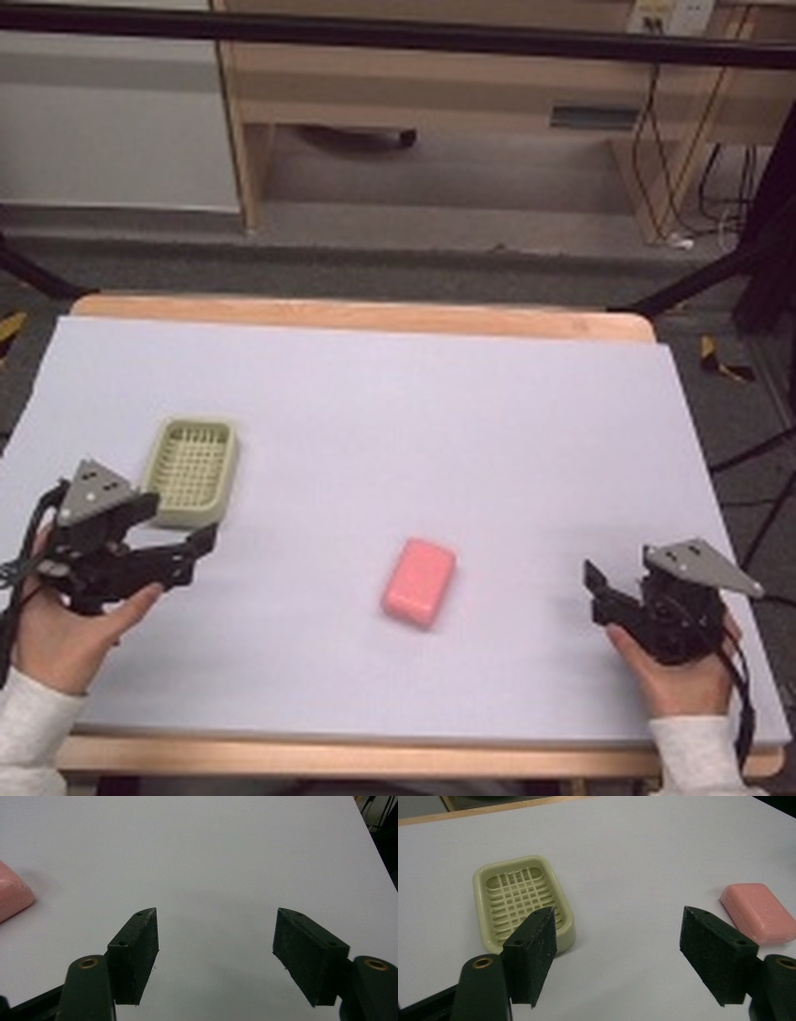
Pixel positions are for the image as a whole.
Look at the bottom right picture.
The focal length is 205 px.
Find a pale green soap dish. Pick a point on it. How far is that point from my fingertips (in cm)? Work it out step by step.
Where the fingertips would meet: at (614, 921), depth ≈ 11.4 cm
Pale green soap dish: at (521, 902), depth ≈ 22.3 cm
Ahead = object depth − fingertip depth = 22.3 − 11.4 = 10.9 cm
Right of the fingertips ≈ -9.3 cm
Down from the fingertips ≈ -1.4 cm
Total distance = √(ahead² + right² + down²) = √(10.9² + (-9.3)² + (-1.4)²) = 14.4 cm
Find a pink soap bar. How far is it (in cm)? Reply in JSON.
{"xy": [759, 911], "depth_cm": 22.4}
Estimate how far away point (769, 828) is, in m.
0.396
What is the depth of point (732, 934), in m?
0.075
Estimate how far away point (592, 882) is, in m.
0.273
